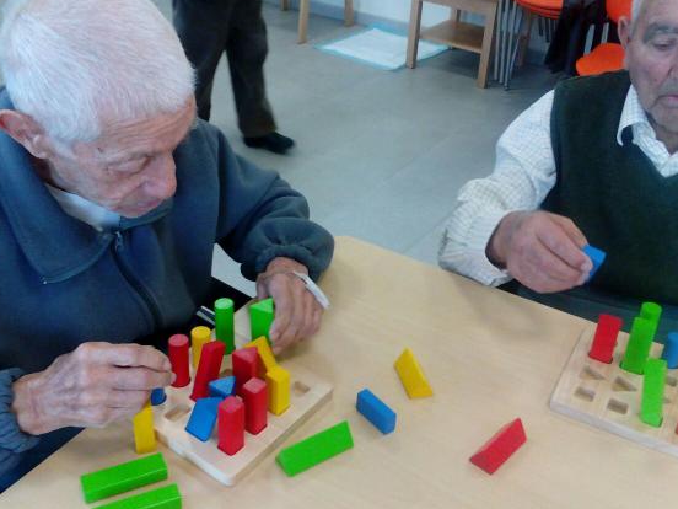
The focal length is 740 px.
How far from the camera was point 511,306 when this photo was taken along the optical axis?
3.91 ft

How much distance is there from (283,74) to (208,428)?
3.63 meters

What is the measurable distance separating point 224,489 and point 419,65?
3996mm

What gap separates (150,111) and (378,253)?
56 centimetres

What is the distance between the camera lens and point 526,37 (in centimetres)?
445

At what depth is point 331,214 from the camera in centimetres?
292

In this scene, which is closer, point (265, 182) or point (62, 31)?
point (62, 31)

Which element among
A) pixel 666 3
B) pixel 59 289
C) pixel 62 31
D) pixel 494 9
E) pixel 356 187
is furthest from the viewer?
pixel 494 9

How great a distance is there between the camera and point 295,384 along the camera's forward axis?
3.28 ft

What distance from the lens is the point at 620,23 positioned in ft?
4.82

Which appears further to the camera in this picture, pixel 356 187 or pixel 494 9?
pixel 494 9

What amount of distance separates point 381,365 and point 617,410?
0.32 m

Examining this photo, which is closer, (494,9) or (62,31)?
(62,31)

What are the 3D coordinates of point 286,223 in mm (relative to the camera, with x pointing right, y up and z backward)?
(-90, 54, -1269)

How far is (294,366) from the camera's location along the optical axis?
1.05 metres

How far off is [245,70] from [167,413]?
260cm

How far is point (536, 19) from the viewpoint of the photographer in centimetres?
437

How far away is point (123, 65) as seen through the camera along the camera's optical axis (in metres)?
0.83

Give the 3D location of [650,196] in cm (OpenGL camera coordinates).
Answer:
(58, 11, -139)

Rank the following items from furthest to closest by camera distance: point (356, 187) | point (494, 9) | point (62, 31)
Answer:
point (494, 9)
point (356, 187)
point (62, 31)

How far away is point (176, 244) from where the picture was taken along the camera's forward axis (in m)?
1.22

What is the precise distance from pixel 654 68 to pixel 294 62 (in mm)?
3346

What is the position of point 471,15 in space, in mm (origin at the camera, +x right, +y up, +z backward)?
(854, 1546, -4783)
